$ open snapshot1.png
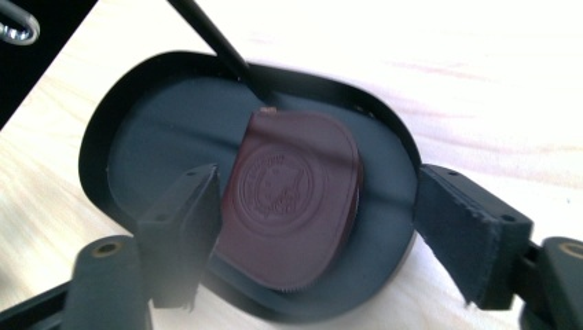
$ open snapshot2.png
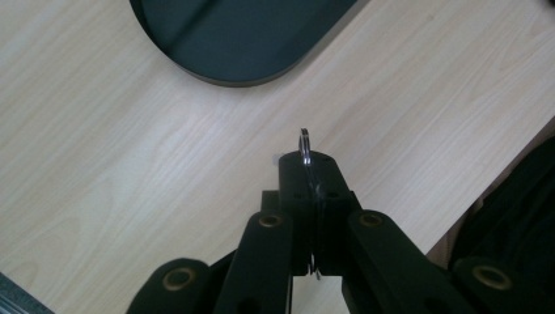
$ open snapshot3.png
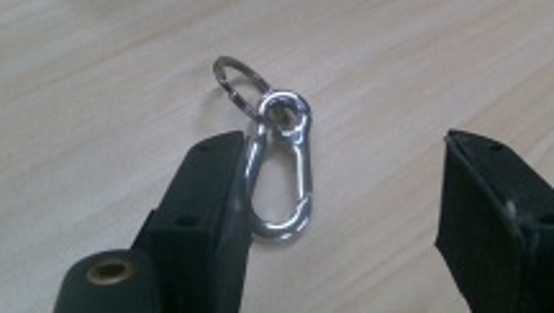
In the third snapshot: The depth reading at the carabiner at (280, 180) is 175 mm.
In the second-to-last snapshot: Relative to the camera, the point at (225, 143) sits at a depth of 240 mm.
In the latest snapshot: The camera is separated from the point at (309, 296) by 162 mm.
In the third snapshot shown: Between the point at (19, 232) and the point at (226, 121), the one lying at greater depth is the point at (226, 121).
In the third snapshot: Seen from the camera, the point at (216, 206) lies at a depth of 80 mm.
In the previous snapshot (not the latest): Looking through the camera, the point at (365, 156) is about 252 mm away.
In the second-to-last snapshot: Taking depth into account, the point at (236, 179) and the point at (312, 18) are 151 mm apart.
